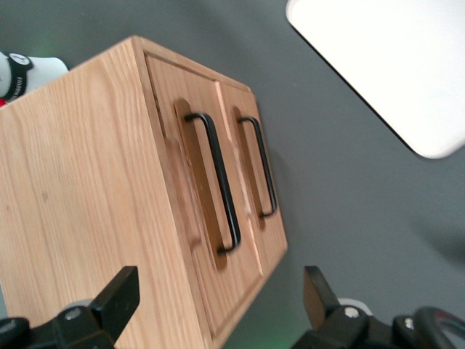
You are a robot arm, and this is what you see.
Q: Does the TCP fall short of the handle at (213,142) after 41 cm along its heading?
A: no
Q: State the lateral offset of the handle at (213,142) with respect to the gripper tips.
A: left: 1.5 cm
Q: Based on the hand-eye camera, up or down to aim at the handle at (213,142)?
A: up
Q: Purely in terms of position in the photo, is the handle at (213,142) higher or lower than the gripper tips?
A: higher
